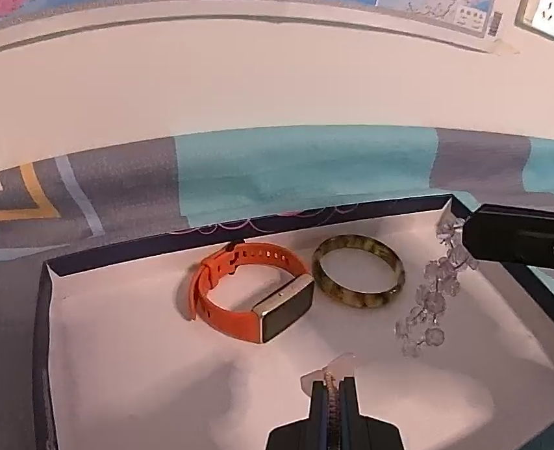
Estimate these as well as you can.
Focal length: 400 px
### Which one is more distant from the lens: the point at 367,293 or the point at 401,421?
the point at 367,293

### Which one is more distant from the lens: the point at 391,109 or the point at 93,433?
the point at 391,109

### As seen in the photo, which lies farther from the camera: the point at 408,84 or the point at 490,356?
the point at 408,84

### What distance separates the point at 251,104 from the camera? No need to be exact.
around 316 mm

### How long would a straight line from the point at 93,433 to the point at 408,84 be? No need to be exact.
around 369 mm

### Quick check: how far is the point at 251,104 from the point at 490,356? No need to be exact.
around 255 mm

